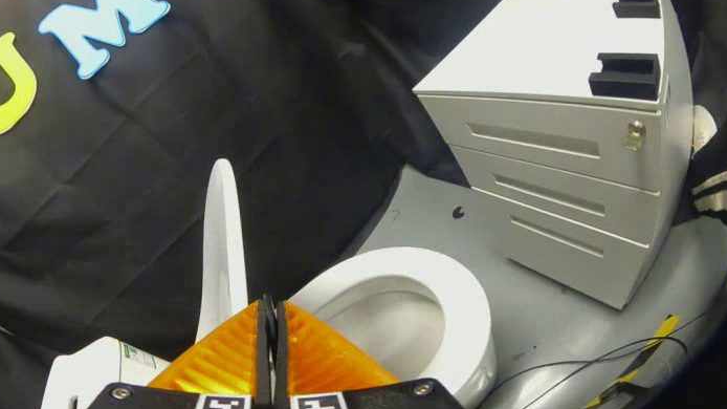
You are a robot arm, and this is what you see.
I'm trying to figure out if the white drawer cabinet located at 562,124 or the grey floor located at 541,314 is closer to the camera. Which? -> the white drawer cabinet
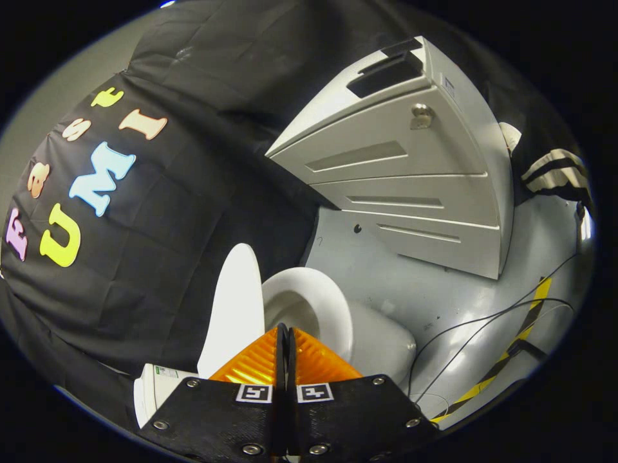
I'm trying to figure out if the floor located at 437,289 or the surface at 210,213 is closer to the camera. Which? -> the floor located at 437,289
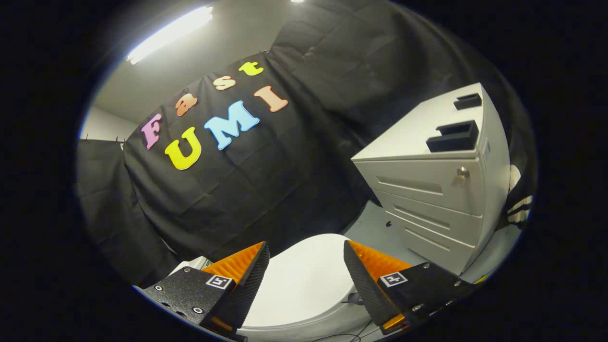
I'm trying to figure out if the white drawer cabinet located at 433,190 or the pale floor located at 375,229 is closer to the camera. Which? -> the white drawer cabinet
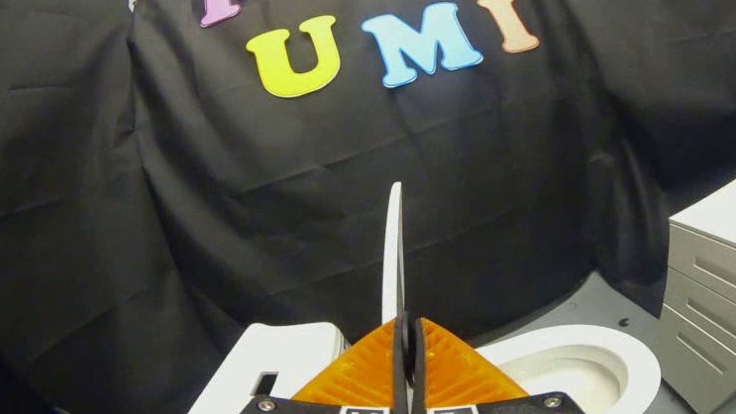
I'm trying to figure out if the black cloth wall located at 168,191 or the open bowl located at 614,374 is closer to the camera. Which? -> the open bowl
